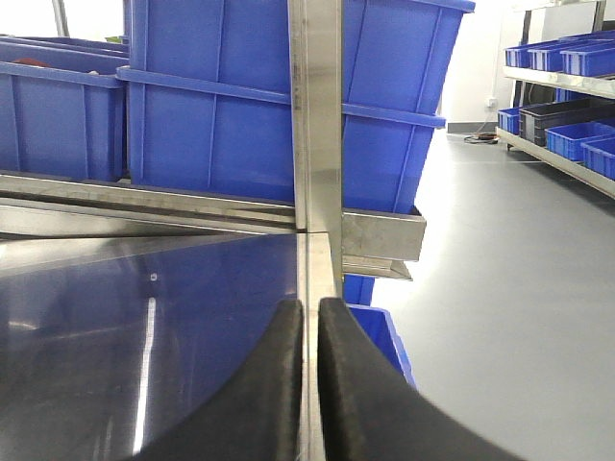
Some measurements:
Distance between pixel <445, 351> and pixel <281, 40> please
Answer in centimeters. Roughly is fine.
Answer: 129 centimeters.
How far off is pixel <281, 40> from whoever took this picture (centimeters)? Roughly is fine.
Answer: 66 centimeters.
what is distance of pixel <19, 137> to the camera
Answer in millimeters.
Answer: 700 millimeters.
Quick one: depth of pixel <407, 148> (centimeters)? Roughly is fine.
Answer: 70 centimeters.
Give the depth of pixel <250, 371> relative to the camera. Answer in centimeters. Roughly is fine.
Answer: 8 centimeters.
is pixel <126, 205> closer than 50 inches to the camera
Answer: Yes.
